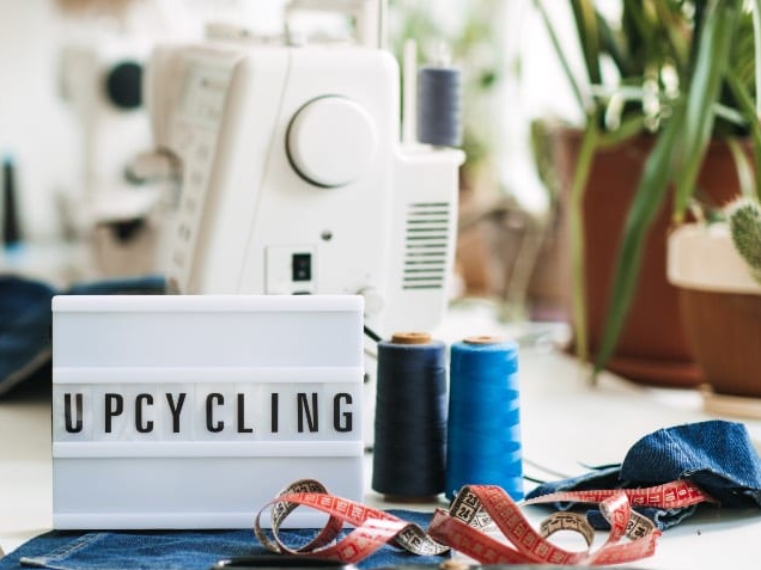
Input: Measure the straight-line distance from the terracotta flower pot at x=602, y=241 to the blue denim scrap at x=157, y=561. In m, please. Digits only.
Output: 0.77
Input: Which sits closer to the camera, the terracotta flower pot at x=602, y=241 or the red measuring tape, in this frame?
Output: red measuring tape
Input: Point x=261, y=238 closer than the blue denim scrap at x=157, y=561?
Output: nope
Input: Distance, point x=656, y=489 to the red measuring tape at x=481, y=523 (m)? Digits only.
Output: 0.12
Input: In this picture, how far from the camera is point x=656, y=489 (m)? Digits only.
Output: 1.35
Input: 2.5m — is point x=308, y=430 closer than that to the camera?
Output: yep
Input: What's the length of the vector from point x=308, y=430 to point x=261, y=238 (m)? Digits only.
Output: 0.24
